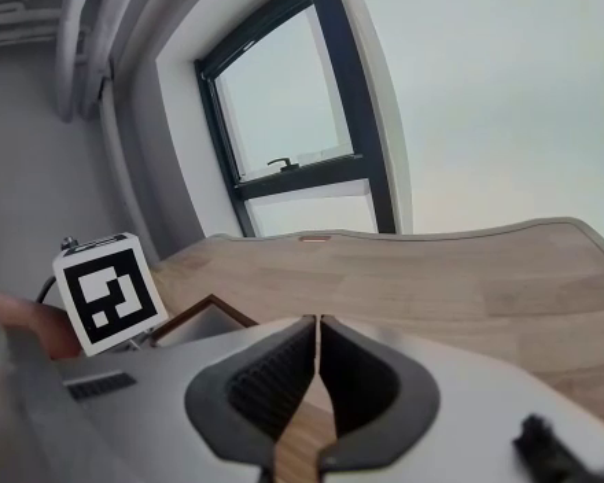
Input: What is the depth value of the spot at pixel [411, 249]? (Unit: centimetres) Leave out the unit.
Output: 40.1
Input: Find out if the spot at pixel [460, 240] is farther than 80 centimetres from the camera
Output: No
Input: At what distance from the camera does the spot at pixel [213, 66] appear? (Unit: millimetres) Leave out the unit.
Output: 920
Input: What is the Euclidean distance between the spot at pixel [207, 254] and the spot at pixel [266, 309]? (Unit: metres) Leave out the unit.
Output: 0.513
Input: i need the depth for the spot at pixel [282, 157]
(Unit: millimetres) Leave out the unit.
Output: 1036
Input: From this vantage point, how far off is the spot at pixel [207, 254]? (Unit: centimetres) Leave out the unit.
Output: 78.2
